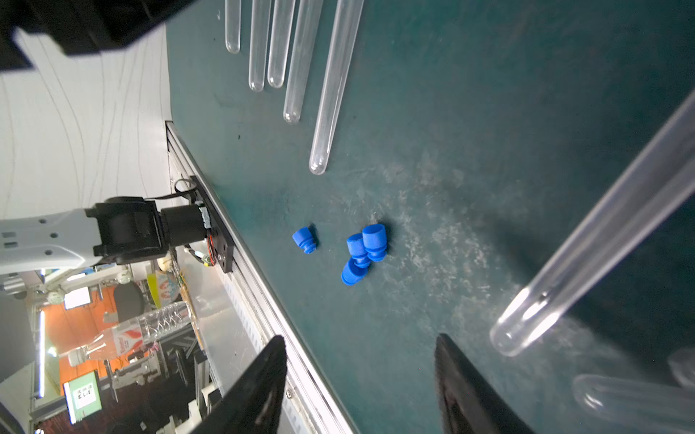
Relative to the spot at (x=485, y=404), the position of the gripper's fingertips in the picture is higher.
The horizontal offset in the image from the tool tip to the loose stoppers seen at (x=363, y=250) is 0.4 centimeters to the right.
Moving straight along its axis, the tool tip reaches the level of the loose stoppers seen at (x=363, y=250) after 7.5 centimeters.
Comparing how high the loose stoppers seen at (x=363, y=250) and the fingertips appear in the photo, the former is higher.
